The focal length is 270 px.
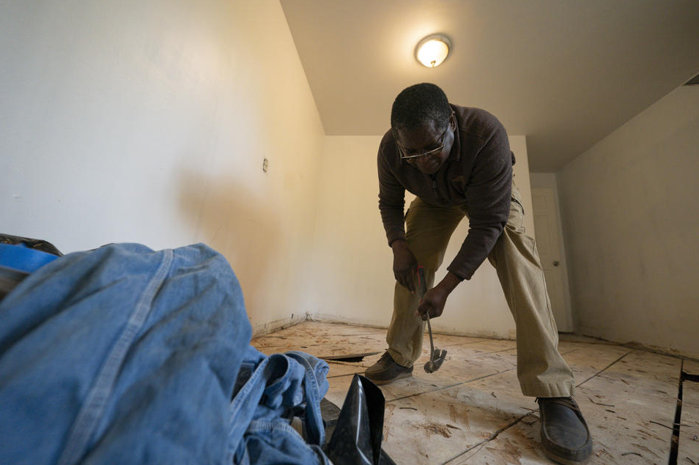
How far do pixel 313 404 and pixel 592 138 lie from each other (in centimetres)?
440

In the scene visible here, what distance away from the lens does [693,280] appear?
2.25 metres

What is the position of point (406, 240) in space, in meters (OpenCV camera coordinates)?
(0.29, 0.04, 1.35)

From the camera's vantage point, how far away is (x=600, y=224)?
10.6ft

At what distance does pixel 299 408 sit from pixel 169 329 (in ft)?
1.20

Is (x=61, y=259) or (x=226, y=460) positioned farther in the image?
(x=61, y=259)

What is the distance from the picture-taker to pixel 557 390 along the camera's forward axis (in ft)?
2.75

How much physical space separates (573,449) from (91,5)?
1.76m

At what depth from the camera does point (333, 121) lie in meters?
3.28

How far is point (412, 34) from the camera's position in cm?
216

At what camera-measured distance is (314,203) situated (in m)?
3.20

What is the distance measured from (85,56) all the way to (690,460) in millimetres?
1973

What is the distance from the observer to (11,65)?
0.64m

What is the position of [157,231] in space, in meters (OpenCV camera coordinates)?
(-0.74, 0.00, 1.05)

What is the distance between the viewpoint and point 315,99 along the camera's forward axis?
298 centimetres

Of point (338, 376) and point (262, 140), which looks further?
point (262, 140)

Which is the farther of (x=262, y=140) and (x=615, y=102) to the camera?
(x=615, y=102)

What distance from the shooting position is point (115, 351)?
1.00 feet

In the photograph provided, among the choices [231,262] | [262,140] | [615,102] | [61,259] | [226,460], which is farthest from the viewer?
[615,102]

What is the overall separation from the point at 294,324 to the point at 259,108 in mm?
1885

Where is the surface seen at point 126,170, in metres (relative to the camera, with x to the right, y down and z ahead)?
(-0.74, -0.21, 0.91)

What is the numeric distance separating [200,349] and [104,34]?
104cm

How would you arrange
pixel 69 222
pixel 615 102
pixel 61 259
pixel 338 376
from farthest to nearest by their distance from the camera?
pixel 615 102
pixel 338 376
pixel 69 222
pixel 61 259
